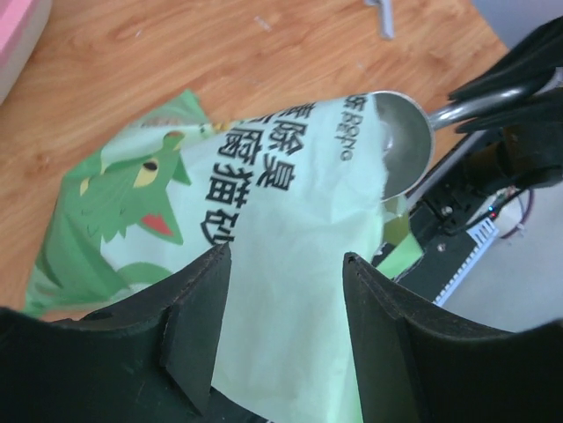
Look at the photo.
The camera is separated from point x=129, y=263 by 23 centimeters.
Looking through the camera, point x=308, y=377 is about 18 centimeters away.
The depth of point x=41, y=290 is 28 centimeters.
Looking at point x=396, y=357 and point x=62, y=232, the one further back is point x=62, y=232.
Of the two, point x=272, y=367 and point x=406, y=240, the one nearest the camera is point x=272, y=367.
The distance of point x=308, y=377 from point x=396, y=357 is about 12 centimeters.
The Euclidean distance from point x=129, y=263 to point x=41, y=290 measures 11 centimeters.
